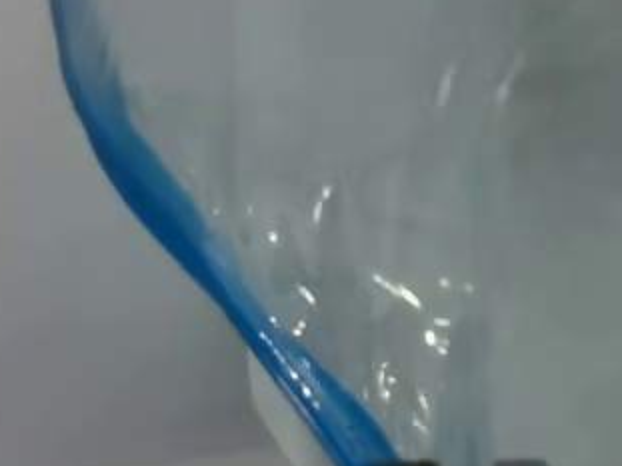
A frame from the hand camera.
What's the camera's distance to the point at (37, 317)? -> 79.5 cm, roughly.
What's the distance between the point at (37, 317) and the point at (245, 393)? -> It's about 16.7 cm.
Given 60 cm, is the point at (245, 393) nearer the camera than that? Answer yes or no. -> no
